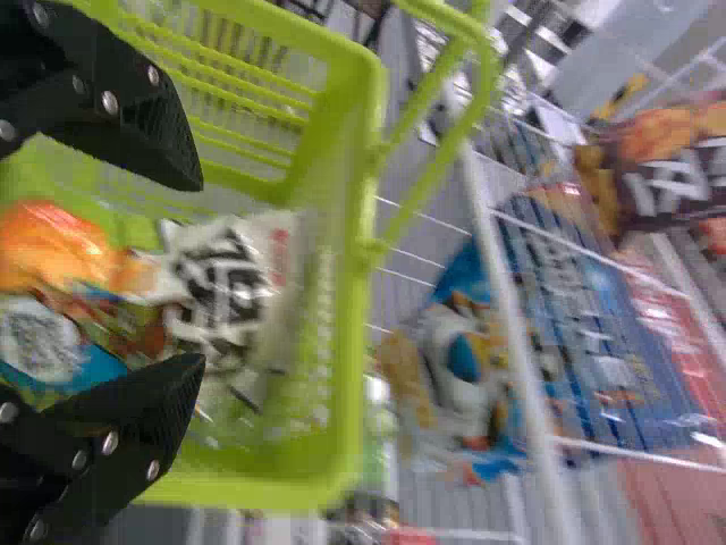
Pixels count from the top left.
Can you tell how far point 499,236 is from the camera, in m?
It's roughly 0.464 m from the lens.
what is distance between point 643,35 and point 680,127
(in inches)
Approximately 79.2 in.
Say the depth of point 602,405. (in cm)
It's about 35.8 cm away.
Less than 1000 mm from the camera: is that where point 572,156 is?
yes
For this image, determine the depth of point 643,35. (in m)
Around 1.924 m.
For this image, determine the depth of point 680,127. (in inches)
It's roughly 15.0 in from the lens.
